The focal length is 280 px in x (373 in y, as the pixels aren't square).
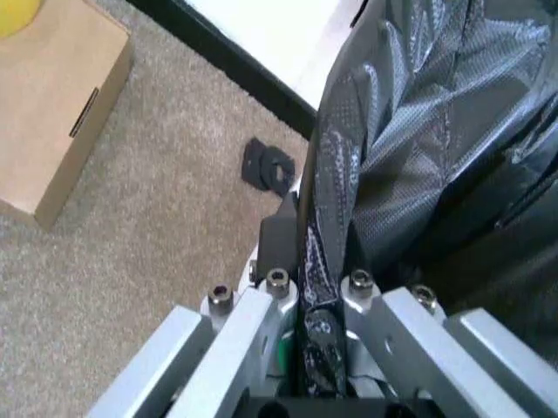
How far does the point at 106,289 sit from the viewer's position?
0.316m

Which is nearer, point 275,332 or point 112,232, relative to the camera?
point 275,332

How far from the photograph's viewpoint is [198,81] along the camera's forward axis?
0.428 m

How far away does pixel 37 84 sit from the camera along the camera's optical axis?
0.906 feet

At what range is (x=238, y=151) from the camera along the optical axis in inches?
17.34

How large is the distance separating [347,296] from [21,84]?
34.6cm

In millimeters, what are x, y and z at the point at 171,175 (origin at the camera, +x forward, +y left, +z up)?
(380, 144, 37)

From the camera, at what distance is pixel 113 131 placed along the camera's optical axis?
35.5cm

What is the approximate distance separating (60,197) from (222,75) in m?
0.261

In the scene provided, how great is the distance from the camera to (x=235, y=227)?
1.352ft

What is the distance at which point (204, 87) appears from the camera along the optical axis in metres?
0.431

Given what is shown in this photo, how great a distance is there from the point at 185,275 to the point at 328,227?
30.9 centimetres

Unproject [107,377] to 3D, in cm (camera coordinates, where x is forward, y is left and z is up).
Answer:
(29.5, 18.0, -13.2)

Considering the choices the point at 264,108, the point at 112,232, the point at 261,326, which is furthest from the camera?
the point at 264,108

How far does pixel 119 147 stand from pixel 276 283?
34.2cm

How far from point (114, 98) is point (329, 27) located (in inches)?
11.13

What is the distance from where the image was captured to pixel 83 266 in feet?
1.017

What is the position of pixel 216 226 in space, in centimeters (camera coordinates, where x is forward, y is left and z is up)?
(39.8, 8.6, -1.6)

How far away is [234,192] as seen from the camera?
0.423m

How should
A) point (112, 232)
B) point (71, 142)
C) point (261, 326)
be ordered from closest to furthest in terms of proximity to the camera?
point (261, 326) → point (71, 142) → point (112, 232)

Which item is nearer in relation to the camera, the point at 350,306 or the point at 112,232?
the point at 350,306

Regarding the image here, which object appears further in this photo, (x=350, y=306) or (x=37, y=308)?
(x=37, y=308)

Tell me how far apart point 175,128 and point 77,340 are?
227 millimetres
